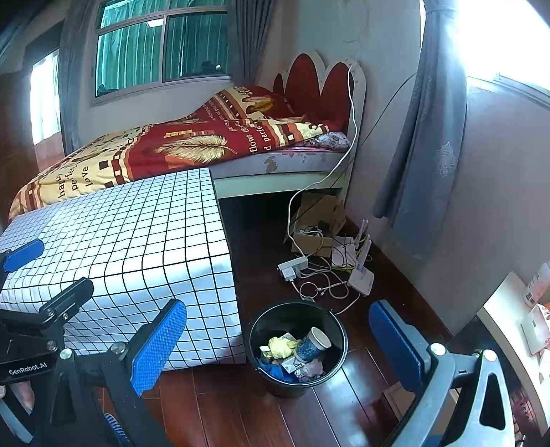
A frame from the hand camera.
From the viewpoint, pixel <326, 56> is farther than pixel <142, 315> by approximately 72.0 centimeters.
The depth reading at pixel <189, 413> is 42.7 centimeters.
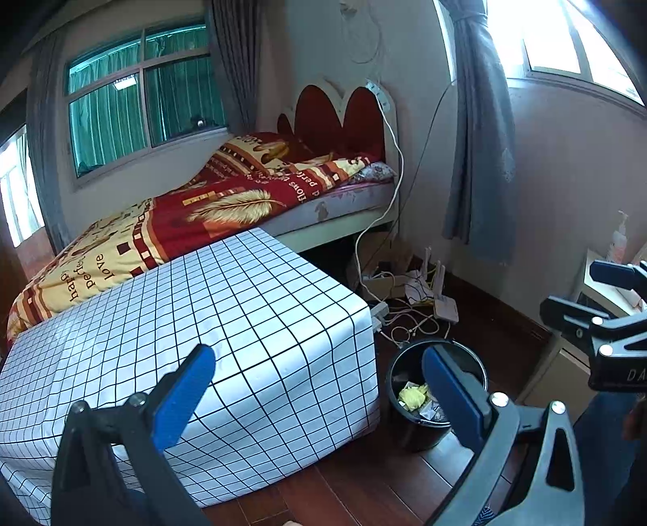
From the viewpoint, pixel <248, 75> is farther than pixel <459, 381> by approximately 154.5 centimeters.
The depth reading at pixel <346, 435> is 46.6 centimeters.
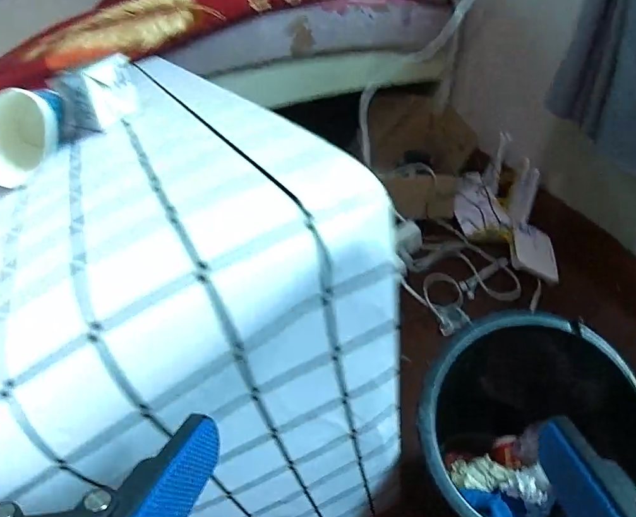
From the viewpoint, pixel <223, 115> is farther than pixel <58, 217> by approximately 6.5 centimeters.
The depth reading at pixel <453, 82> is 95.8 centimeters.
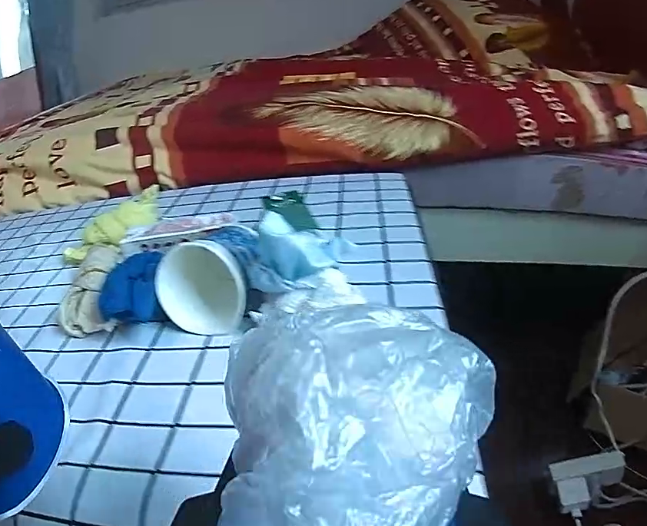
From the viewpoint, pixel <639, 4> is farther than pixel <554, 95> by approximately 27.7 centimeters.
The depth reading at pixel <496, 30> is 125.7 centimeters.
